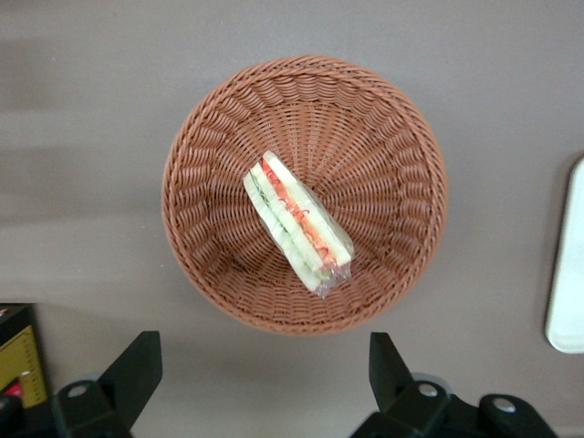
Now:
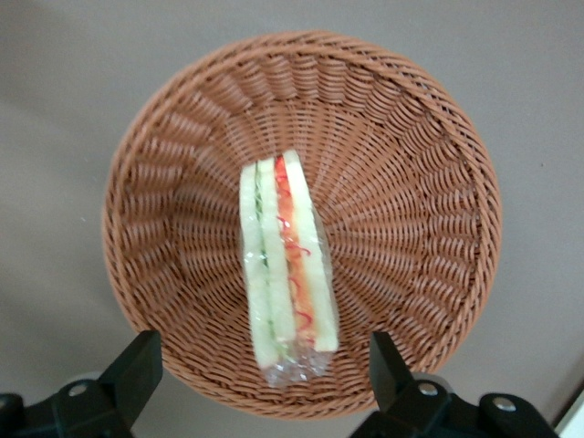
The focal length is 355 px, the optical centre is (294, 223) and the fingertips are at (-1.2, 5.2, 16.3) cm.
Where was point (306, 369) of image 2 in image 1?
[338, 278]
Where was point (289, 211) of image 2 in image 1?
[284, 191]
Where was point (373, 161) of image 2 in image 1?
[348, 136]
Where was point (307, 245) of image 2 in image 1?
[305, 207]
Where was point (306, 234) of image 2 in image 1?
[301, 200]
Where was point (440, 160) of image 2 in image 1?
[393, 128]
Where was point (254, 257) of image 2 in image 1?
[277, 231]
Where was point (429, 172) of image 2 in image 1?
[389, 138]
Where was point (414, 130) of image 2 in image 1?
[372, 111]
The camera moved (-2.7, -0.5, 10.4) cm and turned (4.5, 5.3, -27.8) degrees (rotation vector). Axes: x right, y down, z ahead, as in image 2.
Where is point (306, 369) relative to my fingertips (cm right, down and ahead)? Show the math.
Same point in image 1: (338, 278)
Lens distortion: small
Without the rotation = (338, 278) rotated by (-4.5, -5.3, 27.8) degrees = (269, 312)
Disparity in y = 312 − 369 = -57 px
Pixels from centre = 312 − 223 = 89 px
Depth = (focal length × move down − pixels from centre × move ahead) ÷ disparity = (355 × (-0.5) − 89 × 10.4) ÷ (-57) = (-177.5 − 925.6) ÷ (-57) = -1103.1 ÷ (-57) = 19.4 cm
Right of the camera = (x − centre x) × depth ÷ focal length = (306 − 294) × 19.4 ÷ 355 = 0.7 cm
Down from the camera = (y − centre y) × depth ÷ focal length = (369 − 223) × 19.4 ÷ 355 = 8.0 cm
From the fingertips = (right, down, depth) − fingertips = (0.7, 8.0, 19.4) − (-1.2, 5.2, 16.3) = (1.9, 2.8, 3.1) cm
Is that point where the fingertips would close? no
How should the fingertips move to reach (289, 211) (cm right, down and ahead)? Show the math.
Same point in image 1: (284, 191)
Lens distortion: small
Without the rotation = (284, 191) rotated by (-4.5, -5.3, 27.8) degrees = (262, 209)
Disparity in x = 262 − 289 = -27 px
Pixels from centre = 262 − 294 = -32 px
Depth = (focal length × move right − pixels from centre × move ahead) ÷ disparity = (355 × (-2.7) − (-32) × 10.4) ÷ (-27) = (-958.5 − (-332.8)) ÷ (-27) = -625.7 ÷ (-27) = 23.2 cm
Right of the camera = (x − centre x) × depth ÷ focal length = (289 − 294) × 23.2 ÷ 355 = -0.3 cm
Down from the camera = (y − centre y) × depth ÷ focal length = (211 − 223) × 23.2 ÷ 355 = -0.8 cm
From the fingertips = (right, down, depth) − fingertips = (-0.3, -0.8, 23.2) − (-1.2, 5.2, 16.3) = (0.9, -6.0, 6.9) cm
Is that point where the fingertips would close? no
